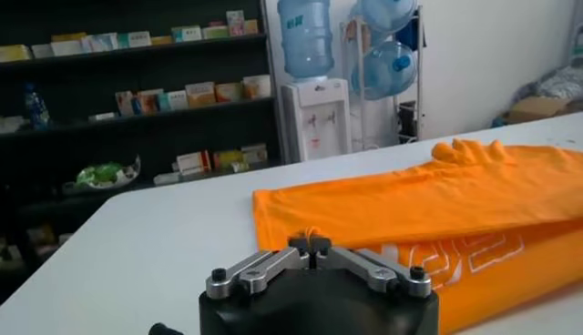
Query: Is it the case that the point at (230, 158) is closer to the camera than the point at (108, 258)?
Result: No
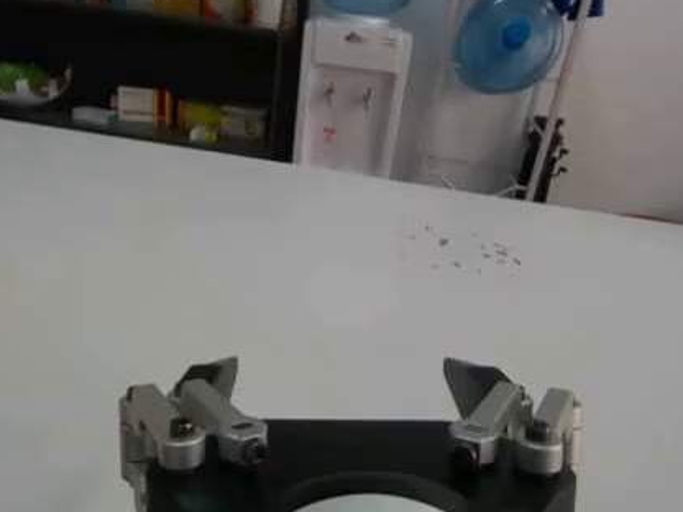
Query: Is it the case that the point at (650, 499) is closer to the camera than the point at (439, 151)?
Result: Yes
